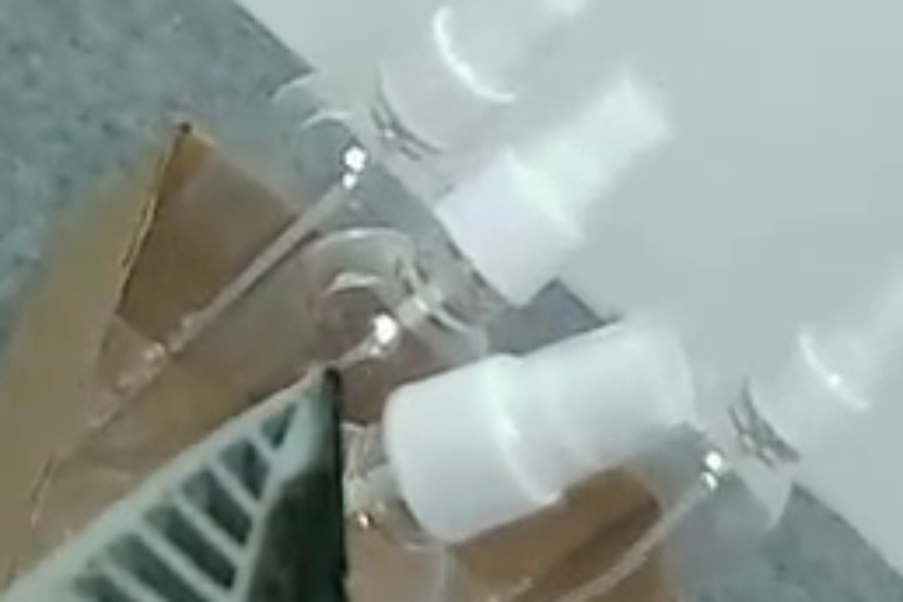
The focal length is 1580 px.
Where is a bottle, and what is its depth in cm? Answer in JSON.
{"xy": [477, 446], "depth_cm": 21.0}
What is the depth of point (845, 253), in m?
0.54
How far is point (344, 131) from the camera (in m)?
0.30
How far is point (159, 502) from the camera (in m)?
0.11
